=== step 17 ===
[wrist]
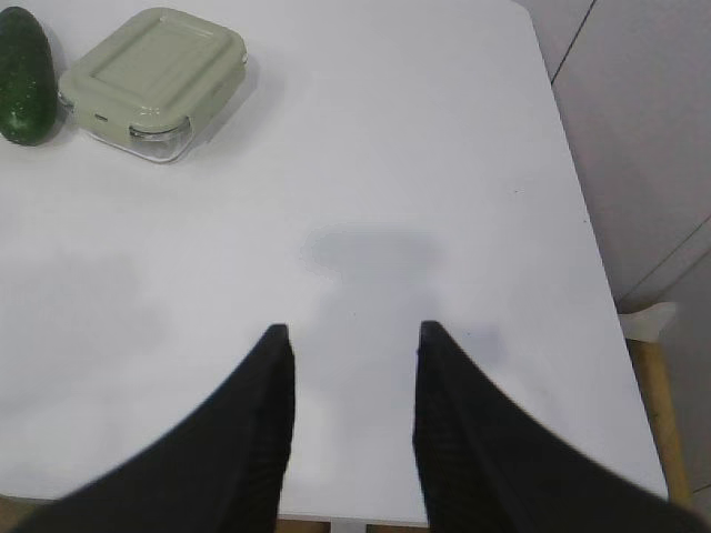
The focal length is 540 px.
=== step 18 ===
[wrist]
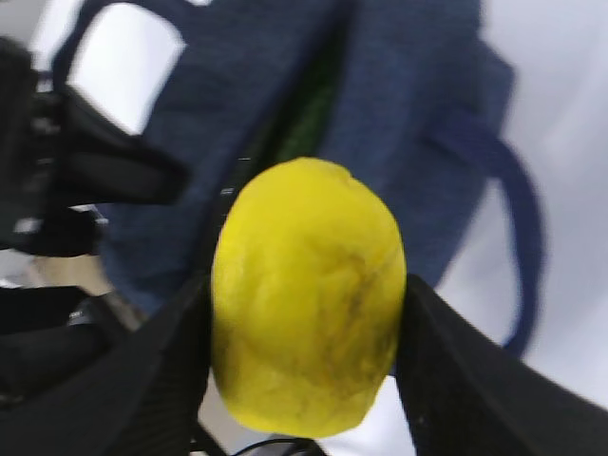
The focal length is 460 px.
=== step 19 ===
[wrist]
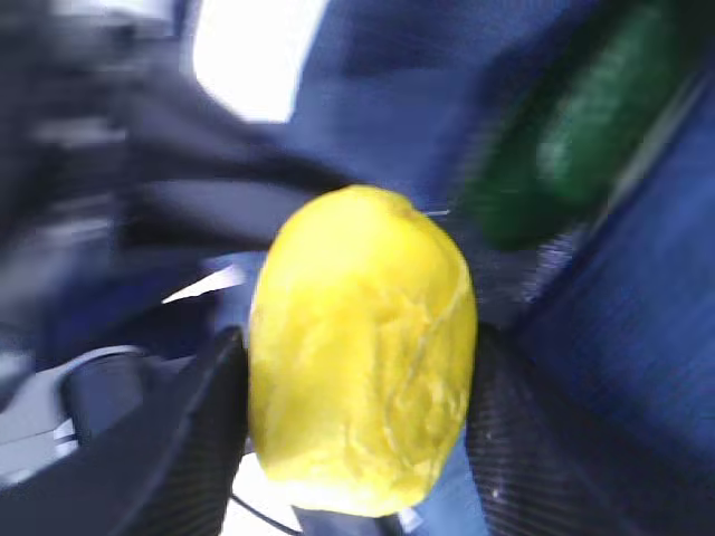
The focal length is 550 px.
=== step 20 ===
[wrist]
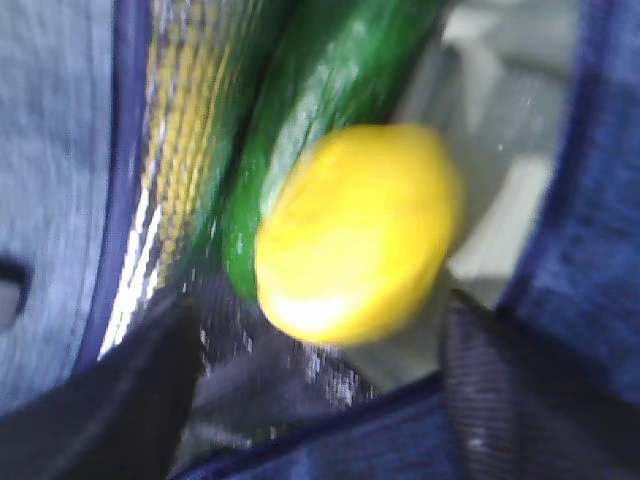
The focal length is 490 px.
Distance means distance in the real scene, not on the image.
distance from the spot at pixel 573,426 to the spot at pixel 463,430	0.024 m
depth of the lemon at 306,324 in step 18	0.099 m
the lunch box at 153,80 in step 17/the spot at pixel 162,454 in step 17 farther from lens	the lunch box at 153,80 in step 17
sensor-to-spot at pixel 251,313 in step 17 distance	0.373 m
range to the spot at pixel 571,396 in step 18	0.070 m
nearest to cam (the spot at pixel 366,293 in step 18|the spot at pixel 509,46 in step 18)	the spot at pixel 366,293 in step 18
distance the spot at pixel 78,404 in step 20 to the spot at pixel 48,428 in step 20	0.007 m
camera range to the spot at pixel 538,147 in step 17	0.512 m
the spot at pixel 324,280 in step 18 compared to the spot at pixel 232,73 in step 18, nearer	the spot at pixel 324,280 in step 18
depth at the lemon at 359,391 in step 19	0.094 m
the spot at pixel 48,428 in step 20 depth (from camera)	0.066 m
